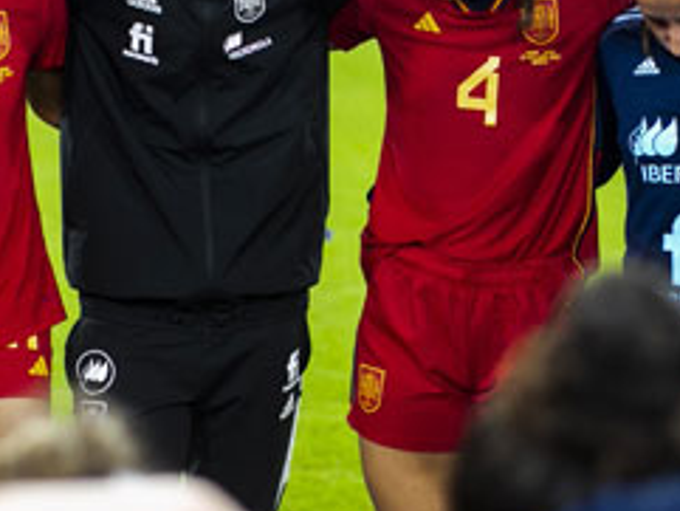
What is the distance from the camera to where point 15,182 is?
36.0 feet

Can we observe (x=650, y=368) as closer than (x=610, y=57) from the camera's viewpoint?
Yes

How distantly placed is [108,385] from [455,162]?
121 centimetres

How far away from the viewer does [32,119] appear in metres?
30.2

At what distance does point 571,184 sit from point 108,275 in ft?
4.62

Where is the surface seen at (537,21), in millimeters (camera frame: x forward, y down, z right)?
(11028, -677, 571)

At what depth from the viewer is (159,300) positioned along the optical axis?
1099 cm

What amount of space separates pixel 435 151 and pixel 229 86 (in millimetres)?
686

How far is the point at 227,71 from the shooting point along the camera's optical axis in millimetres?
10913

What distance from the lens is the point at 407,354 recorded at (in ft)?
37.3

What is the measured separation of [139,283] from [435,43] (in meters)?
1.13

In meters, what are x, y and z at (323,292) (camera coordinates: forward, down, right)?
(21.08, 0.20, -0.09)

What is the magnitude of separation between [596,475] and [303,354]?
7667 millimetres

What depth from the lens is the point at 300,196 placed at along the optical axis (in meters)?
11.2

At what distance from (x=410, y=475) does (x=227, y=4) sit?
1.63 metres

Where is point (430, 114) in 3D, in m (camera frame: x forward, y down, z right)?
(11.19, -0.41, 0.27)

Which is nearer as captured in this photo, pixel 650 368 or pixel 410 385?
pixel 650 368

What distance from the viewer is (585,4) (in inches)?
437

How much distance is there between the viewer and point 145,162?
10888mm

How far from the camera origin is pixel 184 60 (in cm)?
1083
